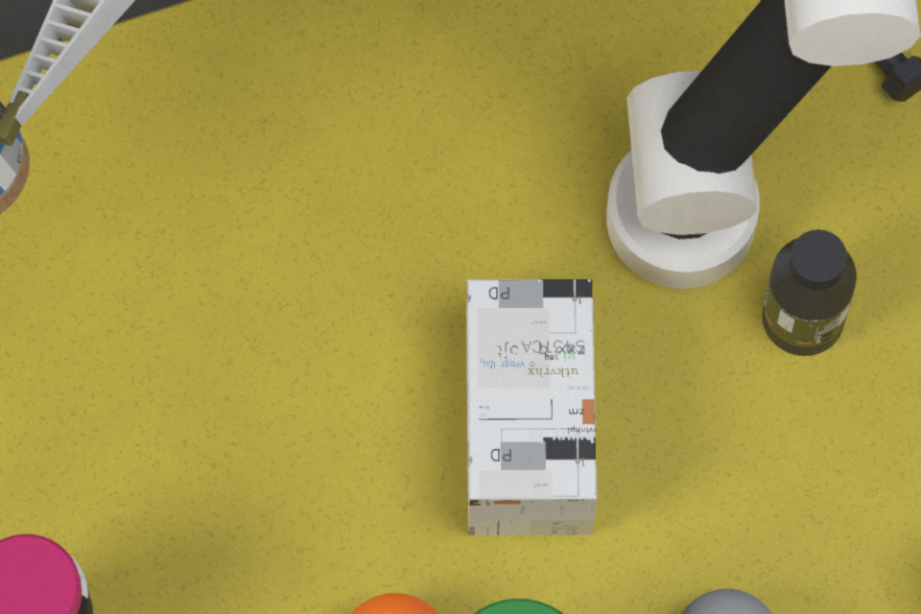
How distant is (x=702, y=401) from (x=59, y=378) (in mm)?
355

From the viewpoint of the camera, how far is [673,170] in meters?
2.206

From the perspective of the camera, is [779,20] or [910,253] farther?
[910,253]

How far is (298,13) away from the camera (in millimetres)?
2377

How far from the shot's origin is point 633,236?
2295 millimetres

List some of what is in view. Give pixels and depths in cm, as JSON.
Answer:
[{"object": "box", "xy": [531, 407], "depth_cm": 222.6}]

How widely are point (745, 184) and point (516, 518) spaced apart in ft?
0.715

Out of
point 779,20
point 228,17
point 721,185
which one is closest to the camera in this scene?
point 779,20

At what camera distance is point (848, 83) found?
2364 mm

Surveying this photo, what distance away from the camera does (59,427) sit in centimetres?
229.1

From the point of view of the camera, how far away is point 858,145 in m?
2.352

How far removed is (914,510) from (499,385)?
243mm

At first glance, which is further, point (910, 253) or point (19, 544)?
point (910, 253)

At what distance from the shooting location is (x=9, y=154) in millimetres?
2130

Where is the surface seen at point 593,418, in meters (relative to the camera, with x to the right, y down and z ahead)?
(0.071, 0.060, 2.224)

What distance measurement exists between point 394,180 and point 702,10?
0.204 m

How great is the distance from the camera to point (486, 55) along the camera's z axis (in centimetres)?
236.9

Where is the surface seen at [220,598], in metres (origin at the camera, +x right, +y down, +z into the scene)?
(-0.130, 0.158, 2.259)
